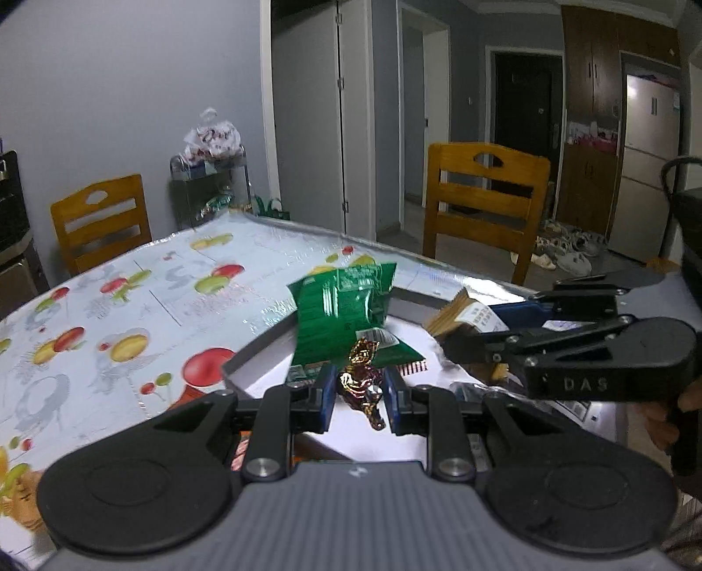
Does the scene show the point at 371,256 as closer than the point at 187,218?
Yes

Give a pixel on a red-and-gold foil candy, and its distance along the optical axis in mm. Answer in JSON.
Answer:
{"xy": [362, 380], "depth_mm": 144}

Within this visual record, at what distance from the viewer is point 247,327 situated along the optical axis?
0.359m

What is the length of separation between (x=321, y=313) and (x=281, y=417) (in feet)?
0.579

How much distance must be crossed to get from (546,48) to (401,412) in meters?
4.129

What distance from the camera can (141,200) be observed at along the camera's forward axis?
109.2cm

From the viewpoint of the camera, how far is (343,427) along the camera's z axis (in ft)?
0.770

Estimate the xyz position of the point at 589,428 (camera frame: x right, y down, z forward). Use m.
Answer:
(0.190, 0.110, 0.199)

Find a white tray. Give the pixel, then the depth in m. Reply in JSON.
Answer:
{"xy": [246, 358], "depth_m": 0.268}

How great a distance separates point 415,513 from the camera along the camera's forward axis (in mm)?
46

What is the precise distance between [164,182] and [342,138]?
1.495 metres

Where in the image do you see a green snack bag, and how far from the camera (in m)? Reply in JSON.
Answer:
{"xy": [347, 312], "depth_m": 0.253}

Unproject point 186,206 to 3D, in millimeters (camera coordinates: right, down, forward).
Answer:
(-824, -421, 1390)

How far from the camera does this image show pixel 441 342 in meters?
0.198

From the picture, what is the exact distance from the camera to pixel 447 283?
1.280ft

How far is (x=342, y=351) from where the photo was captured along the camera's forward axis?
24.4cm

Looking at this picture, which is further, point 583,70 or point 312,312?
point 583,70

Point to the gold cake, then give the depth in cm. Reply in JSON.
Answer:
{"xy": [465, 314], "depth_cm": 19.8}

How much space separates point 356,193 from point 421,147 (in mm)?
1129

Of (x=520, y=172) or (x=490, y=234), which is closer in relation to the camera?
(x=520, y=172)

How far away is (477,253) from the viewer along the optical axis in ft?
7.827

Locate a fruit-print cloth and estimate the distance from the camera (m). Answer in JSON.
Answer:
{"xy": [132, 308], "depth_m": 0.401}
